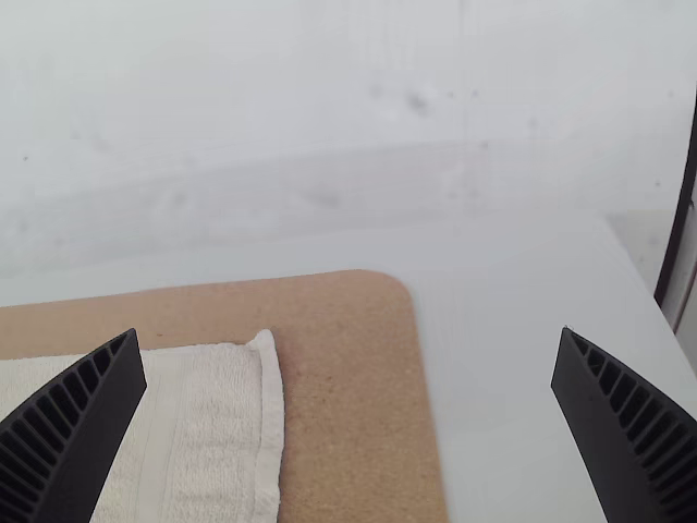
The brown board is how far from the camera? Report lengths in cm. 32.9 centimeters.
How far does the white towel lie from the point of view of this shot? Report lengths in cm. About 33.4 centimeters from the camera.
